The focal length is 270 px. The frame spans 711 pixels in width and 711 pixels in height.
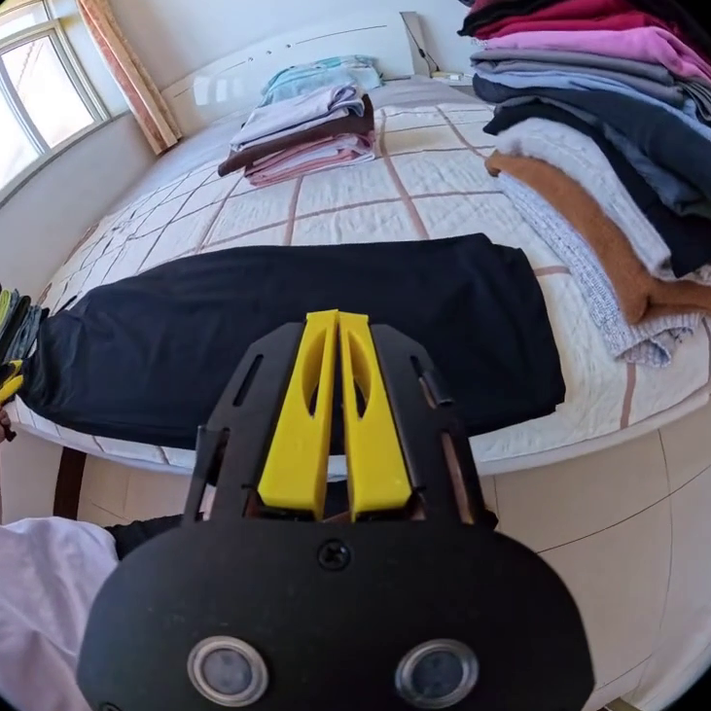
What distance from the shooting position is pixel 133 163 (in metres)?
1.184

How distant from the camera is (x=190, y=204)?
0.581 m

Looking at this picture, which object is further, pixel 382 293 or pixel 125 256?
pixel 125 256

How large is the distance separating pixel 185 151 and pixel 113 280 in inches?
52.63

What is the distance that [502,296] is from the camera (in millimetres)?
241

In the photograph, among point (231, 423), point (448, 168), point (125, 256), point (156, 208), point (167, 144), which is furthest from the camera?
point (167, 144)

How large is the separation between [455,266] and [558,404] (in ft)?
0.554

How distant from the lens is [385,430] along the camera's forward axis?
0.245 ft

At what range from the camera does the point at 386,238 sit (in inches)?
13.03

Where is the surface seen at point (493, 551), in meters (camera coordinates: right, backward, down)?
(0.030, -0.045, 0.041)

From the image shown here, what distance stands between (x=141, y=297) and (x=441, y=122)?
2.755ft

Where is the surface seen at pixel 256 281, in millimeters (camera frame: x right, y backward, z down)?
(-125, -323, -94)

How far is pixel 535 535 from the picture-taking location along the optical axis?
0.592 m

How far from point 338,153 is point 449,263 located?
397 millimetres

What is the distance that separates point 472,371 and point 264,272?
0.882ft

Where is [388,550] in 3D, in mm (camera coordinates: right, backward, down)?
(7, -46, 39)

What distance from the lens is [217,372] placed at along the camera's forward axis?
28.1cm

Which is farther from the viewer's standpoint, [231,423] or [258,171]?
[258,171]

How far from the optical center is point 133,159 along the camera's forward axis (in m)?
1.176

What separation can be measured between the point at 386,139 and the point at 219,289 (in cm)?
55.4

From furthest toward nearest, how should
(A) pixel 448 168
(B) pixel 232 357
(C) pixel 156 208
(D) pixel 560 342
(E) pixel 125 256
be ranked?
1. (C) pixel 156 208
2. (E) pixel 125 256
3. (A) pixel 448 168
4. (B) pixel 232 357
5. (D) pixel 560 342

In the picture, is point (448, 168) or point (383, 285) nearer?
point (383, 285)

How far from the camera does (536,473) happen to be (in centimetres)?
67.6
